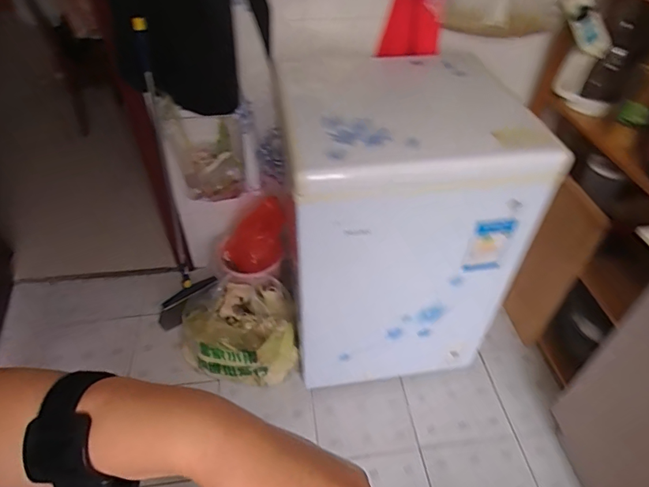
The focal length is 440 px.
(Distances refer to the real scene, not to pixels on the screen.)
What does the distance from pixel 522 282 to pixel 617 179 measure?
397mm

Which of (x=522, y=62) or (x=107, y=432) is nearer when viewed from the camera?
(x=107, y=432)

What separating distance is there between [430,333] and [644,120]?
29.87 inches

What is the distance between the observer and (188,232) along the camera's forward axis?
174.4 centimetres

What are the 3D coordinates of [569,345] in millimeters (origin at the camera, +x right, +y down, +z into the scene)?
(788, 327, 1410)

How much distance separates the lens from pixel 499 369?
4.833 feet

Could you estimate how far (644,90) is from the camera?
1.08 meters

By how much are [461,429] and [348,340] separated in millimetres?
449

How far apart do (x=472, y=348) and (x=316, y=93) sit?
0.88 meters

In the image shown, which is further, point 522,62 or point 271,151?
point 271,151

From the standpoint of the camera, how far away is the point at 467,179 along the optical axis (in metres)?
0.90

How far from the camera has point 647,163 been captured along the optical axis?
1.04 meters

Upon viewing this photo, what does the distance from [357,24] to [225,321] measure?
3.250ft

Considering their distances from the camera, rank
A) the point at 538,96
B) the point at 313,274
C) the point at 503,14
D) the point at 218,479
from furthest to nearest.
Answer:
1. the point at 538,96
2. the point at 503,14
3. the point at 313,274
4. the point at 218,479

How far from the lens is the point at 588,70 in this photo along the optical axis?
1173 millimetres

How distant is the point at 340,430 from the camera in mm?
1314

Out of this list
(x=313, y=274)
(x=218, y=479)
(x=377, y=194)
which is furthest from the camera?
(x=313, y=274)

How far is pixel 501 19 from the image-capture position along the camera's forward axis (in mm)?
1168

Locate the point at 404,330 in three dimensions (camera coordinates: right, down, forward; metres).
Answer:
(0.225, 0.247, 1.240)

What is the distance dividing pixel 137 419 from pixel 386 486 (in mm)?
1184

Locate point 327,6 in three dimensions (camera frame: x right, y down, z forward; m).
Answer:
(0.008, -0.636, 1.179)

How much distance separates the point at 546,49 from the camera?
122.9cm

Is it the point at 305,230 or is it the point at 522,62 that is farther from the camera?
the point at 522,62
